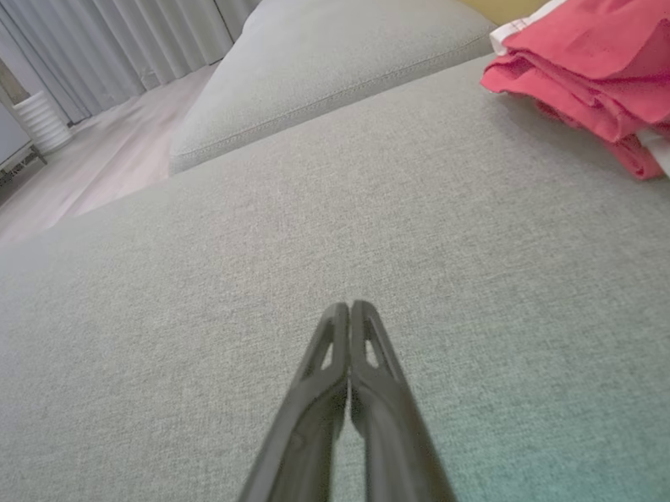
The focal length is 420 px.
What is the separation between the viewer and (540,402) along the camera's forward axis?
0.131 m

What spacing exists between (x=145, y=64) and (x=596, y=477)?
163.42 inches

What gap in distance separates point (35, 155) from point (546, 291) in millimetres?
3739

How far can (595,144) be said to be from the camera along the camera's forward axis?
0.694 ft

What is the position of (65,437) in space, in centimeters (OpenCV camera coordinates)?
(-12.6, 8.7, 18.9)

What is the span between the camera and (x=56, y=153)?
10.066 feet

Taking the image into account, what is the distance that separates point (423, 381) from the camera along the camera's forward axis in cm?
14.9

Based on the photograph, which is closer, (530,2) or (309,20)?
(530,2)

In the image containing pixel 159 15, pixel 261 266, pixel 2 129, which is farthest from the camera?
pixel 159 15

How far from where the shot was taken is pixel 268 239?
246 mm

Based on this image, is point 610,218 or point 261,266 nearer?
point 610,218

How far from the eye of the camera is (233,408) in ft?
0.551

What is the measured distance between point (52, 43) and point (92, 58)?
300 millimetres

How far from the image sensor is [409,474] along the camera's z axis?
57 millimetres

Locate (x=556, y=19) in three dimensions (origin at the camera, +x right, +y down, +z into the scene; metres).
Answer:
(0.111, -0.117, 0.212)

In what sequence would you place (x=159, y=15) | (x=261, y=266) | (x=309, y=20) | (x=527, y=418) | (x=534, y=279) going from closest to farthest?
(x=527, y=418), (x=534, y=279), (x=261, y=266), (x=309, y=20), (x=159, y=15)

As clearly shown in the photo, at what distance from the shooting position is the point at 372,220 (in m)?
0.225

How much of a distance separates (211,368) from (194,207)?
168 millimetres

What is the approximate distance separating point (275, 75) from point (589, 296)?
635 millimetres

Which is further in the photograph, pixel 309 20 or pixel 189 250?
pixel 309 20

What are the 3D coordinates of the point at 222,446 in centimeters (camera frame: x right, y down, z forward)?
(-4.4, 7.6, 15.8)

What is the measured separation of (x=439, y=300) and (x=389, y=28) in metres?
0.610

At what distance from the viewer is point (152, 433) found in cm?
17.3
